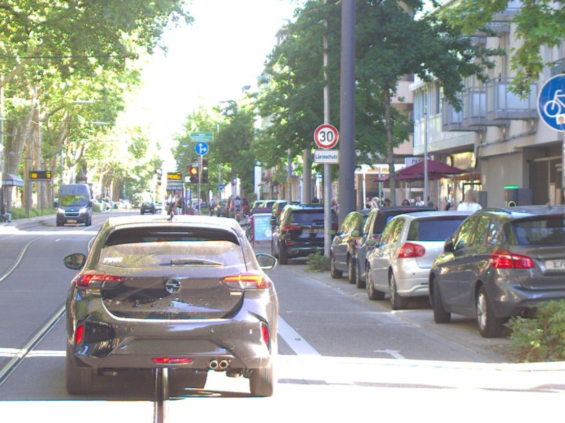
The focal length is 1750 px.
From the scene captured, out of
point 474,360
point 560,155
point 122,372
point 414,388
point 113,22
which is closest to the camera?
point 122,372

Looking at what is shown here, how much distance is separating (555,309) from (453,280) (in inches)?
180

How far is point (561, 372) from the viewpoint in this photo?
1704 cm

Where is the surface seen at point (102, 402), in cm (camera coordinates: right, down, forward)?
(-140, 147, 1347)

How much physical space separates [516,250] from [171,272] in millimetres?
8411

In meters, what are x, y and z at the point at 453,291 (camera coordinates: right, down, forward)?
(2.31, 1.08, 23.69)

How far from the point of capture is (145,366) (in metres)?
13.0

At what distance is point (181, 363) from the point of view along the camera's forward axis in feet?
42.5

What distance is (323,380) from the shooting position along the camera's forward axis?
51.3 feet

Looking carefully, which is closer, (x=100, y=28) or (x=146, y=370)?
(x=146, y=370)

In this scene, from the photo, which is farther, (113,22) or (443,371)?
(113,22)

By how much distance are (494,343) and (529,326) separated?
4.71ft

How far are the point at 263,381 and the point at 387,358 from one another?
15.4 feet

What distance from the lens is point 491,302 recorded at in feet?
71.1

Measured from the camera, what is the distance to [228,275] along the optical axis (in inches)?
518

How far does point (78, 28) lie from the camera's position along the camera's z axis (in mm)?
73373

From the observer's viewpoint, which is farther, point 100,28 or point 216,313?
point 100,28

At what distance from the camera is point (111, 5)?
69740 mm

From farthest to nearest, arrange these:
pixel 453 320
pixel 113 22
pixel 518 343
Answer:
pixel 113 22 → pixel 453 320 → pixel 518 343

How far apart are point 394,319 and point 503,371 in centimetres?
750

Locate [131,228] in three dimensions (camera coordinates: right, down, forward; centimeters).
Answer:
(-120, 13, 1386)

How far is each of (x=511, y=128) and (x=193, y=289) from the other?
42.8 metres

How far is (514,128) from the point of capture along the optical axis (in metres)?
54.8
